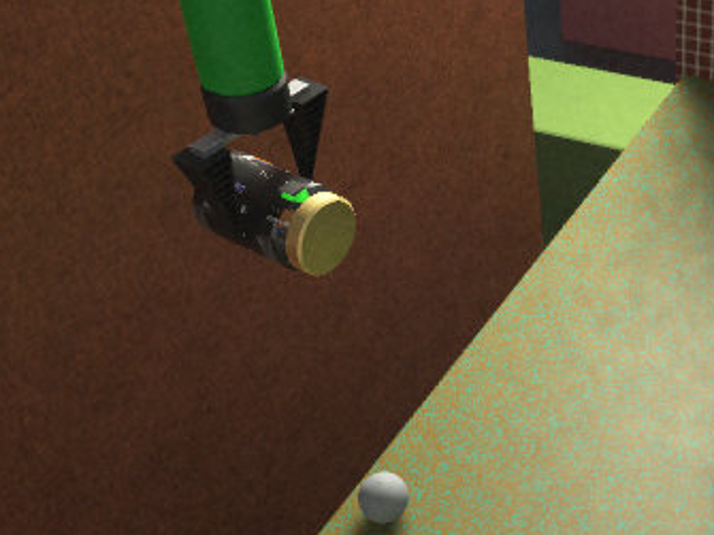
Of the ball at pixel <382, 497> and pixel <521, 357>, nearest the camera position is the ball at pixel <382, 497>.
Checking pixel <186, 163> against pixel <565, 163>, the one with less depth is pixel <186, 163>.
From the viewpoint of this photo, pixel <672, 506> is 89 centimeters away.
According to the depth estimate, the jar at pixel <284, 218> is 84 centimeters from the camera.
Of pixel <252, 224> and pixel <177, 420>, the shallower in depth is pixel <252, 224>.
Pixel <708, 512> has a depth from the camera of 88 centimeters.
